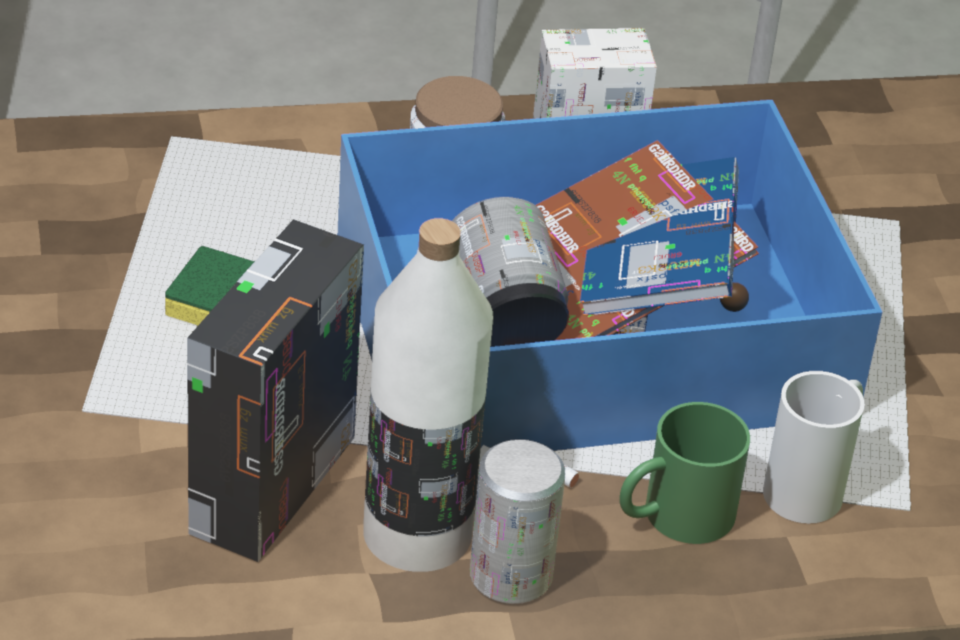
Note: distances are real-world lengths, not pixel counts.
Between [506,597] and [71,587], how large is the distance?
338mm

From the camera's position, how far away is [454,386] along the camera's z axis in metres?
1.899

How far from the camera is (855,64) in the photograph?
12.291 feet

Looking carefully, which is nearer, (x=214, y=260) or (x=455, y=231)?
(x=455, y=231)

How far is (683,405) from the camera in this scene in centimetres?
206.1

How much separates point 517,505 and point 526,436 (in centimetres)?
19.5

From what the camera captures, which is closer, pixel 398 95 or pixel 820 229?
pixel 820 229

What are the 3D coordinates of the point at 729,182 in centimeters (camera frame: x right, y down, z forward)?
(21.9, -12.1, 224.8)

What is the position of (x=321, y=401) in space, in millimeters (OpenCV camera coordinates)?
(-126, 65, 2027)

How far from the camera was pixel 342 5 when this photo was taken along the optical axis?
3771 millimetres

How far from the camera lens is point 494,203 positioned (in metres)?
2.142

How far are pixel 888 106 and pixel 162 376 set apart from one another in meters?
0.817

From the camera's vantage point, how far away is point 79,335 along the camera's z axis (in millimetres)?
2208

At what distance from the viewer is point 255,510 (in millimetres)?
1981

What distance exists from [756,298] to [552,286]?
0.884 feet

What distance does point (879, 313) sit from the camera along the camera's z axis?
211.6 centimetres

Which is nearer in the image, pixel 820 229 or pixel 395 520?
pixel 395 520
